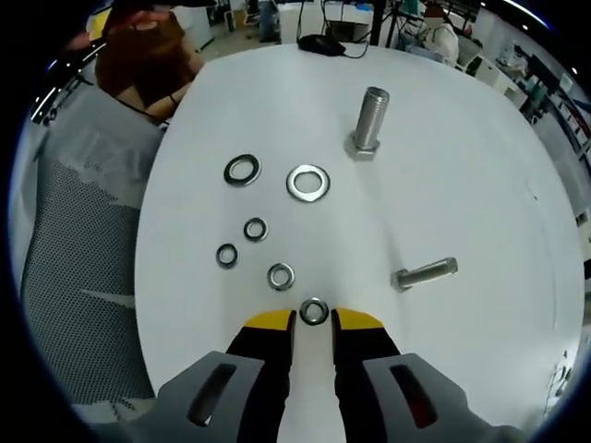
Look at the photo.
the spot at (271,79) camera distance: 0.24 m
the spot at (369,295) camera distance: 0.13 m
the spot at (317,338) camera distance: 0.12 m
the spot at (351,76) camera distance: 0.24 m
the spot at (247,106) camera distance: 0.21 m
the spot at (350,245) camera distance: 0.14 m
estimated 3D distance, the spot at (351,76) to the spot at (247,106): 0.17 m
